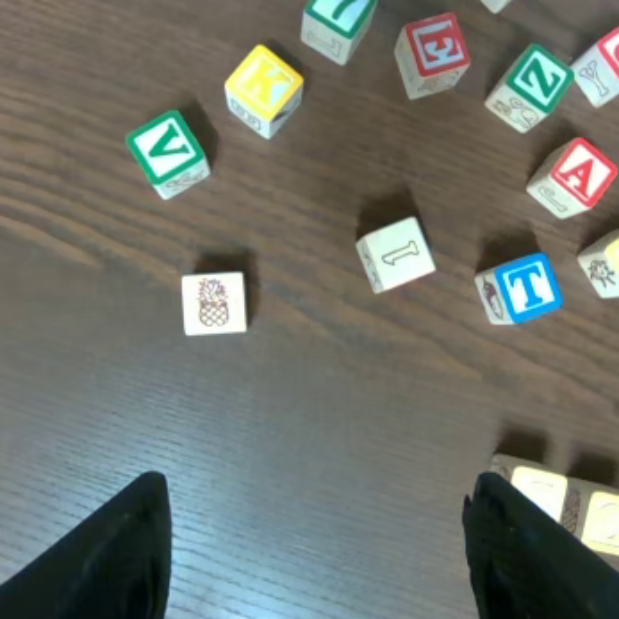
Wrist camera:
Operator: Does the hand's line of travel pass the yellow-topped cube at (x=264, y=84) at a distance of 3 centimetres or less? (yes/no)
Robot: No.
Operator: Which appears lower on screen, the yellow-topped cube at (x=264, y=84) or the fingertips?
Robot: The fingertips.
